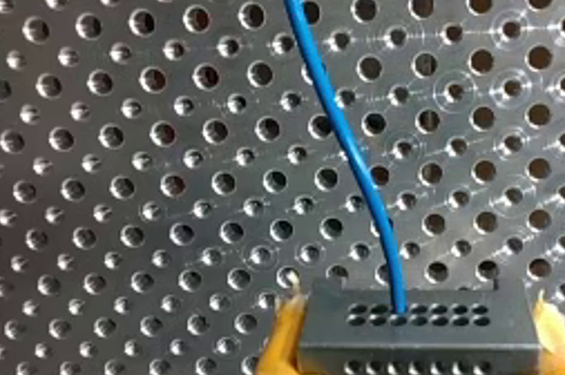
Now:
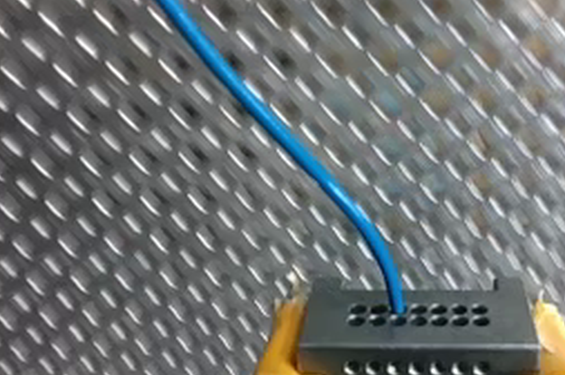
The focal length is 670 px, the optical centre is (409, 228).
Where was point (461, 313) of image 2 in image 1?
on the gripper
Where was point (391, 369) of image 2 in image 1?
moved
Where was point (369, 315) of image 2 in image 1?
on the gripper
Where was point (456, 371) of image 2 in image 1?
moved
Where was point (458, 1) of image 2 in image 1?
out of view
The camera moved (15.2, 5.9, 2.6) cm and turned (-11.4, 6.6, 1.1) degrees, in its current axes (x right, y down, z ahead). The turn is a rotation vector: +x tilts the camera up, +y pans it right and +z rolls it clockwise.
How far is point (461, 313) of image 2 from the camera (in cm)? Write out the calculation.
Match in image 1: it moves with the camera, so can't triangulate
Depth by eye ≈ 12.3 cm
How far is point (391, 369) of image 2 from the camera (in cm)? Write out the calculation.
Match in image 1: it moved, so can't triangulate
Depth by eye ≈ 11.6 cm
